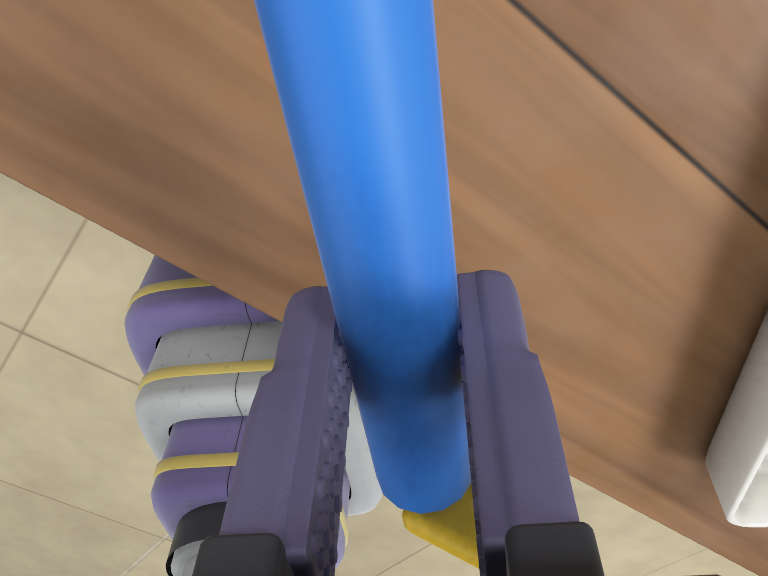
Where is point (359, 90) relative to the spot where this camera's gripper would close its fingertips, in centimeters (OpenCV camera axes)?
(-0.7, -2.8, -5.1)

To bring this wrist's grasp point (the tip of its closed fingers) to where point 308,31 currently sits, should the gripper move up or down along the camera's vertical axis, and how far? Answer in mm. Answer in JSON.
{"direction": "up", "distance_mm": 34}

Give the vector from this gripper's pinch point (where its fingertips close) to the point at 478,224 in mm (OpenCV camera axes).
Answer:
(25, -24, 74)

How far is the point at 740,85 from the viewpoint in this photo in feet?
0.566

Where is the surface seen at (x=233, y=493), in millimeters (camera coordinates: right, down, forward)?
(-21, 28, 91)

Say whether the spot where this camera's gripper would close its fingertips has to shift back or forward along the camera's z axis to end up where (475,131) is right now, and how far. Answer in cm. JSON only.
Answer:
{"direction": "forward", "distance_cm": 5.3}

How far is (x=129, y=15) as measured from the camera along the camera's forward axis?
16.6cm

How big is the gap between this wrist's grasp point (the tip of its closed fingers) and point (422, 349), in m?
0.022

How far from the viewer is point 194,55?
17.2 cm

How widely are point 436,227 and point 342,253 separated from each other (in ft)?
0.047

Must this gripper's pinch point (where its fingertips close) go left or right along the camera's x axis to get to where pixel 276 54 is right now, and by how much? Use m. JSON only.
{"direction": "left", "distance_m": 0.017}

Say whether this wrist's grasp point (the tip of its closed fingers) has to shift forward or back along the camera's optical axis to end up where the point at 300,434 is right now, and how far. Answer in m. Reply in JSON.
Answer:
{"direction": "back", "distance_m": 0.032}

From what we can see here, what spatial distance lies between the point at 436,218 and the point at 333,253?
16 millimetres

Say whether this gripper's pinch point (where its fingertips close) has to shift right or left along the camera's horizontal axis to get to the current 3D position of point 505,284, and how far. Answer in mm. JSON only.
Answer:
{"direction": "right", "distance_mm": 18}

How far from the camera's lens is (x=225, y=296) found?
588 millimetres

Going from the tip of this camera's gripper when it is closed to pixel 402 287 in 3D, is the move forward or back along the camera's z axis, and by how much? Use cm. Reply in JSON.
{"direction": "back", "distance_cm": 3.0}

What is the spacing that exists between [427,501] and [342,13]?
10.1 centimetres

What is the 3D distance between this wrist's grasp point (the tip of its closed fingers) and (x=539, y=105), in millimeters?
81

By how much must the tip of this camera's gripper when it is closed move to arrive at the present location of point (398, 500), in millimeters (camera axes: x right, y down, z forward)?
(-1, 41, 11)

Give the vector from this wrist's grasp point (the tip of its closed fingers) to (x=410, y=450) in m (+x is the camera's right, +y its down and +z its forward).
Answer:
(0.001, 0.027, -0.003)
